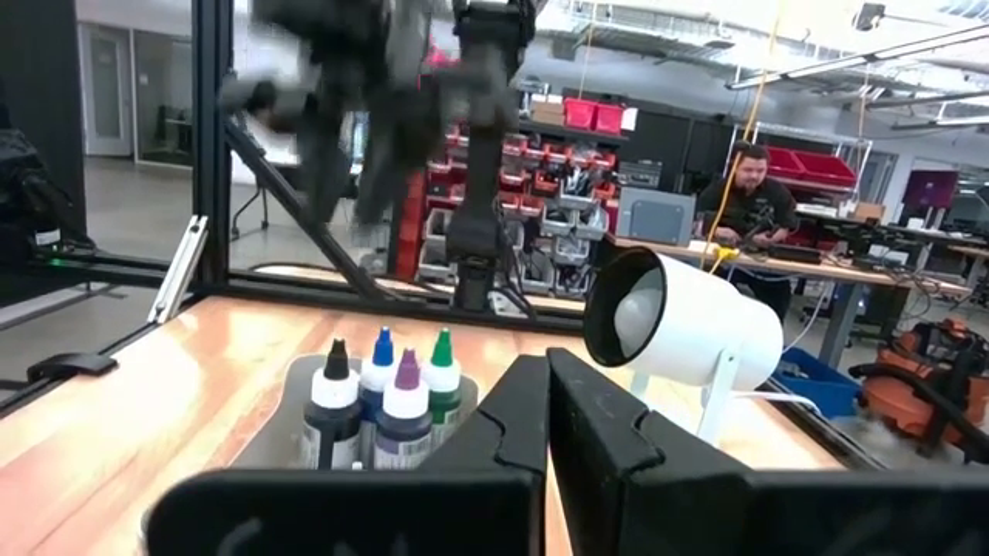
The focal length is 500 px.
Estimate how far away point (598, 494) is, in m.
0.069
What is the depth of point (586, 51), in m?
4.641
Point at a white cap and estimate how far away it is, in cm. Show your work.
Pixel: (334, 393)
Opposite edges: (311, 387), (357, 391)
Size in pixels = sqrt((357 - 311)^2 + (391 - 387)^2) = 46 px
True size: about 2.7 cm
Distance = focal length * true size / size in pixels = 500 * 2.7 / 46 = 29.3 cm
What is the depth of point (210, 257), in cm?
66.6
